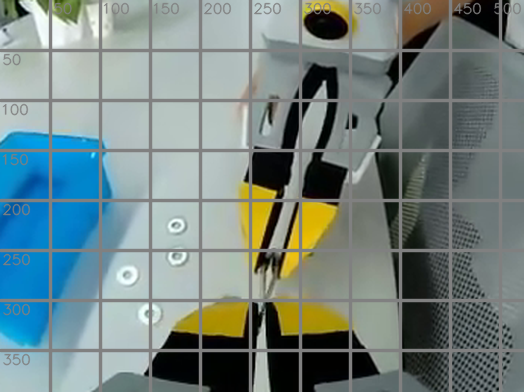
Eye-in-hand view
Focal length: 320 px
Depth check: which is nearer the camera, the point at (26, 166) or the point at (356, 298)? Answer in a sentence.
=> Between the point at (356, 298) and the point at (26, 166), the nearer to the camera turns out to be the point at (356, 298).
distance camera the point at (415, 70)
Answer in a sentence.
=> From the viewpoint of this photo, the point at (415, 70) is 0.305 m away.
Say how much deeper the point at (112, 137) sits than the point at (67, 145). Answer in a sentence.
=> The depth of the point at (112, 137) exceeds that of the point at (67, 145) by 0.087 m.
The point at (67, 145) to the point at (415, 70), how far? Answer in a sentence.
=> Measured point to point, the point at (67, 145) and the point at (415, 70) are 0.357 m apart.
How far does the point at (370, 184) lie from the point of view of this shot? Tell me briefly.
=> The point at (370, 184) is at a depth of 0.284 m.
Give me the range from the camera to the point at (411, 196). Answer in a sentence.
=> The point at (411, 196) lies at roughly 0.277 m from the camera.
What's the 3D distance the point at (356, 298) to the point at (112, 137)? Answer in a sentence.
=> The point at (356, 298) and the point at (112, 137) are 0.286 m apart.
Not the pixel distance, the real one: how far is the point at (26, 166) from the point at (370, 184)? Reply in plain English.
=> Straight-line distance, the point at (26, 166) to the point at (370, 184): 0.334 m.
